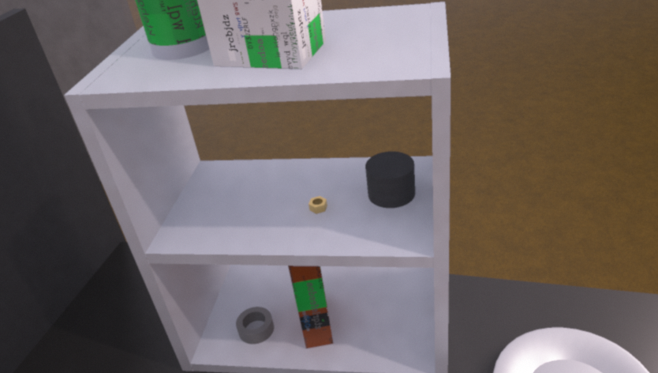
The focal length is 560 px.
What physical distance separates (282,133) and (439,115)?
2138 millimetres

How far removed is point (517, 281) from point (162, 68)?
577mm

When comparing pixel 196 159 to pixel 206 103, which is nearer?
pixel 206 103

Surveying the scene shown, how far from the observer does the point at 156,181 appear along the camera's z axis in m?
0.661

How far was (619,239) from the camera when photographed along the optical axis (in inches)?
69.73

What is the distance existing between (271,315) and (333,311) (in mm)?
89

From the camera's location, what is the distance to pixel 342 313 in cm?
78.8

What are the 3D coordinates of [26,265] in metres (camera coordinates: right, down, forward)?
(-0.436, 0.114, 0.802)

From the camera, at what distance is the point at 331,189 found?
2.270 feet

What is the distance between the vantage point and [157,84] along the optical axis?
1.690 ft

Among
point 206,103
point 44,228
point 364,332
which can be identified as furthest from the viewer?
point 44,228

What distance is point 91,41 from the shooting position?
1.993 meters

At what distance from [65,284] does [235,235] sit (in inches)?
15.83

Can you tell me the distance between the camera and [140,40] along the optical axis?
0.623 metres

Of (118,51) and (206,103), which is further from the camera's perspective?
(118,51)

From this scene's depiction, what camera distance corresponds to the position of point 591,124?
2.340 m

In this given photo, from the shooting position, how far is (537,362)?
0.698 metres

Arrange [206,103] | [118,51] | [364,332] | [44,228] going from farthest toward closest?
1. [44,228]
2. [364,332]
3. [118,51]
4. [206,103]

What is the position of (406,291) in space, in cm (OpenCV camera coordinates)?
(11.3, 15.3, 80.7)

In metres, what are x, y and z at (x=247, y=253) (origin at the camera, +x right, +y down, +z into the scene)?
(-0.090, 0.073, 0.613)

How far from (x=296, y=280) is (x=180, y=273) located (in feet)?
0.525

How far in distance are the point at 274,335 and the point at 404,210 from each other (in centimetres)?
27.4
